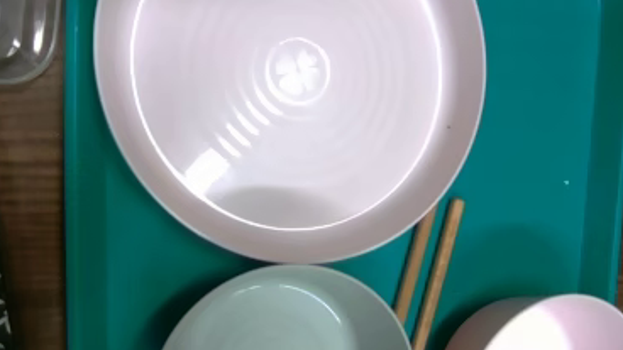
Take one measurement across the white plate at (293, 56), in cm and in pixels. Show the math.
Actual size: about 18.1 cm
Edges: (102, 100), (481, 100)
Apparent size = 481 - 102 = 379 px
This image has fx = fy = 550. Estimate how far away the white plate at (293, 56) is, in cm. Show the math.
Depth = focal length * actual size / apparent size = 550 * 18.1 / 379 = 26.3 cm
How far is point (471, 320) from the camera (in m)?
0.305
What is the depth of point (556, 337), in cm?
32.7
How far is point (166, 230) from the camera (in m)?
0.262
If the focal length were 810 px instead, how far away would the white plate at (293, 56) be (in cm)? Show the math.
Depth = focal length * actual size / apparent size = 810 * 18.1 / 379 = 38.7 cm
